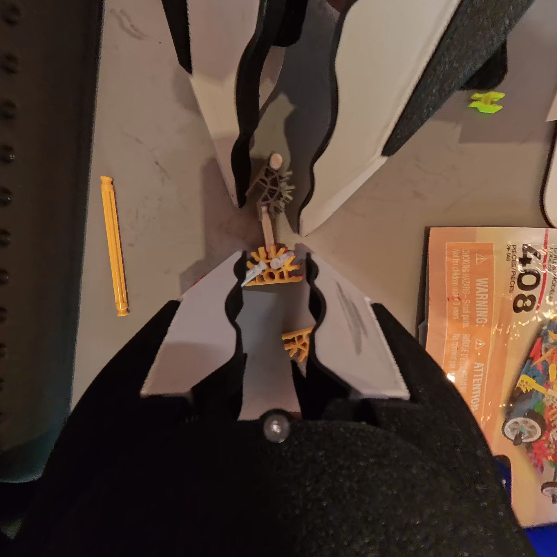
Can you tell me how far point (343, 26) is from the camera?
0.062 metres

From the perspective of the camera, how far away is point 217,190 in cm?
15.2

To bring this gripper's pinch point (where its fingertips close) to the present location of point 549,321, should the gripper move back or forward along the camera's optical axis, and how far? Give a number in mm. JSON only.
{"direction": "forward", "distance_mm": 20}

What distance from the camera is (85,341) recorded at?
0.513ft

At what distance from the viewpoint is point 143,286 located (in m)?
0.155

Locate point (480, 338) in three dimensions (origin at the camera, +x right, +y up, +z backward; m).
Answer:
(0.138, -0.041, -0.160)

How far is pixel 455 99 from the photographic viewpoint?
0.155 metres

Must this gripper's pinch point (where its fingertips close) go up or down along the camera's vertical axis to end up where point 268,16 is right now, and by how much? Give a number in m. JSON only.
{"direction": "up", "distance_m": 0.063}

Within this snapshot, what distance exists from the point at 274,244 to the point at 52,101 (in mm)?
141

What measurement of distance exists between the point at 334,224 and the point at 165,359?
131 millimetres

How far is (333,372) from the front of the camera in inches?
2.67

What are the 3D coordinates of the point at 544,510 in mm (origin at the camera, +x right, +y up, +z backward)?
(212, -185, -186)

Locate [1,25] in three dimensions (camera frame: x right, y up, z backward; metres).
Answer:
(-0.135, 0.124, -0.114)

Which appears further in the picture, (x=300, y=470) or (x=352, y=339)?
(x=352, y=339)

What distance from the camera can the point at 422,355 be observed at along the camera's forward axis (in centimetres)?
7.3

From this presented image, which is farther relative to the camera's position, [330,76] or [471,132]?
[471,132]

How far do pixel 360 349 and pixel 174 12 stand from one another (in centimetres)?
12.2

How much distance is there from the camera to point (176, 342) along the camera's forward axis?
2.98 inches

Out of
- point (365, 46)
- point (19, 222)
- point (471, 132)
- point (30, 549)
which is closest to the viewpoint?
point (30, 549)

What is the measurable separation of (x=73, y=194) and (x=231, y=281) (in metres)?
0.117

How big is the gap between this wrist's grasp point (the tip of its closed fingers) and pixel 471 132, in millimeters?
155

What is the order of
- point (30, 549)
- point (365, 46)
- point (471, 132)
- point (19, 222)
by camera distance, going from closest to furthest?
point (30, 549)
point (365, 46)
point (19, 222)
point (471, 132)

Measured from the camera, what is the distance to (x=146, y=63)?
139 mm

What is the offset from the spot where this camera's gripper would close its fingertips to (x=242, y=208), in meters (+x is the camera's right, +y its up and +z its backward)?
(-0.025, 0.031, -0.002)

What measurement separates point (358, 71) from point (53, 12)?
164mm

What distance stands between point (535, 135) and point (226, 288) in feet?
0.767

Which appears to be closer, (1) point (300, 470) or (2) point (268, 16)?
(1) point (300, 470)
